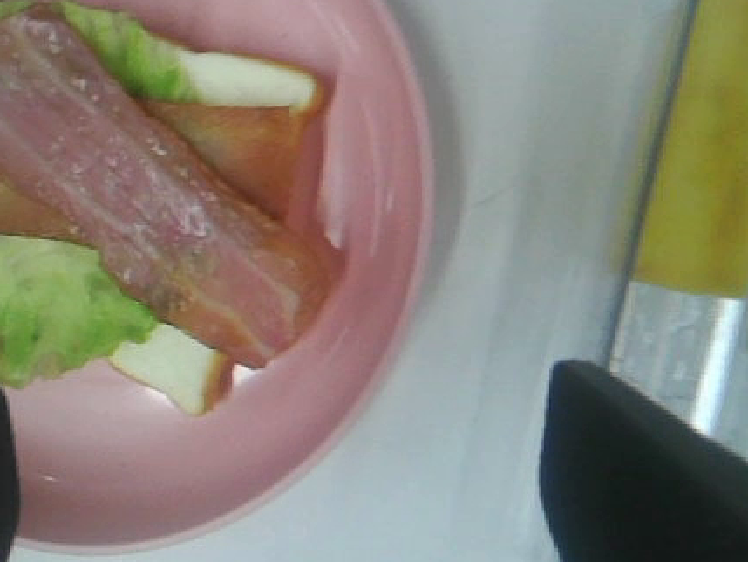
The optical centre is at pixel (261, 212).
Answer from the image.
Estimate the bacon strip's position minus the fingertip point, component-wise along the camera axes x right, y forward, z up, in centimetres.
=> -6.9, 13.7, 6.4
